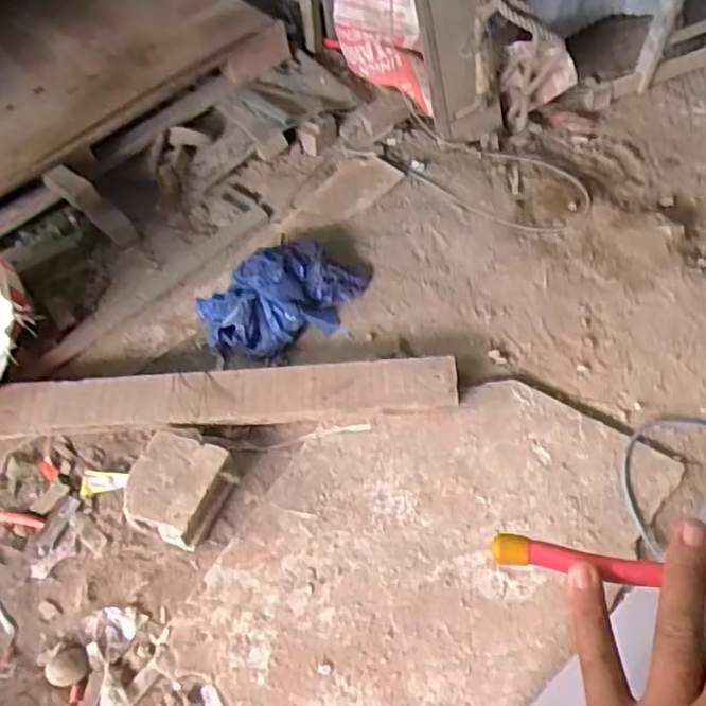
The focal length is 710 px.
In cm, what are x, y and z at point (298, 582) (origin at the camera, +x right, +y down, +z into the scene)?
(-10.4, 43.7, 135.4)

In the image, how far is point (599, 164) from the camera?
6.778 ft

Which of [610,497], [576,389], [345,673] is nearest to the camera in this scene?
[345,673]

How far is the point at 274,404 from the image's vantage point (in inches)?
60.89

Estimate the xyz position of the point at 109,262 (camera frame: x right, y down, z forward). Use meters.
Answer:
(-0.704, -0.262, 2.057)

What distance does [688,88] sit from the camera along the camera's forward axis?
2.312 meters

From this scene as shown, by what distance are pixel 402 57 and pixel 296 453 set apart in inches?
48.36

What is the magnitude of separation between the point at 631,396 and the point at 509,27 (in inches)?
41.17

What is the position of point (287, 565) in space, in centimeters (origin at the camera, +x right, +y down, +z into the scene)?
(-12.6, 41.0, 137.2)

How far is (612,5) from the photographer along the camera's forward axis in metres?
2.462

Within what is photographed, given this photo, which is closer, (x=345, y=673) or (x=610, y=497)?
(x=345, y=673)

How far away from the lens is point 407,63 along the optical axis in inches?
81.18

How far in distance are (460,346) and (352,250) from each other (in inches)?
15.65

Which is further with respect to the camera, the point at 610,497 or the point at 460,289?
the point at 460,289

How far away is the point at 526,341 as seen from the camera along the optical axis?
1.657 m

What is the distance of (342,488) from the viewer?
1451 millimetres

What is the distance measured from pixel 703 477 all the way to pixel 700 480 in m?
0.015

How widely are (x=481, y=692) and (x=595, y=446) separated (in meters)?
0.538

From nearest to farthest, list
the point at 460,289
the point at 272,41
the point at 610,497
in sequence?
1. the point at 610,497
2. the point at 460,289
3. the point at 272,41

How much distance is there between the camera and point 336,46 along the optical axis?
7.512 feet

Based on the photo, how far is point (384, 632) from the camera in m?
1.296

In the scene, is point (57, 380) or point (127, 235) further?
point (127, 235)

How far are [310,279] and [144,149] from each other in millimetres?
761
